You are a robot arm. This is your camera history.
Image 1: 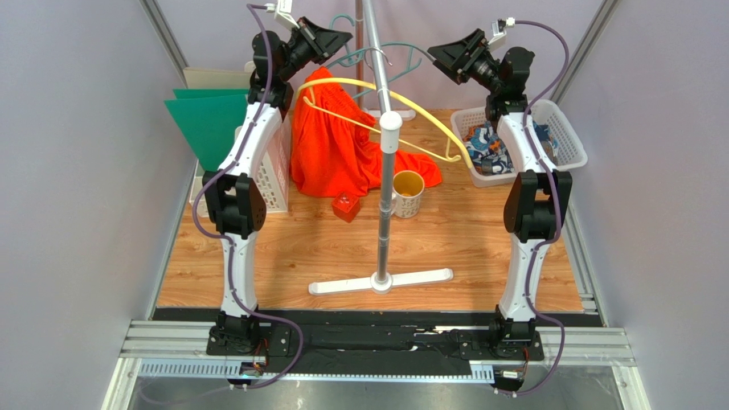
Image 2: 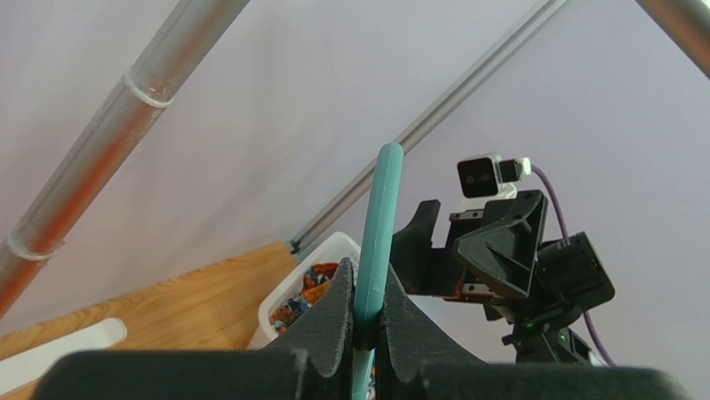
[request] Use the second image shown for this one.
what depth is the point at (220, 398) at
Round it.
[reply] 3 cm.
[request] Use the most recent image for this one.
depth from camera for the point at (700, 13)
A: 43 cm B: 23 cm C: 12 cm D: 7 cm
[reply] C
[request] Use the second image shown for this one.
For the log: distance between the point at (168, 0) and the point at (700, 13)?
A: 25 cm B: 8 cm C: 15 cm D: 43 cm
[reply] A
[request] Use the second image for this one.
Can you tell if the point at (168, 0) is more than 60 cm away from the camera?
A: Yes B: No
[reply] B
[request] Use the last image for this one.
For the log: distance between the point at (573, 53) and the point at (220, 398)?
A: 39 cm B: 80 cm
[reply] B
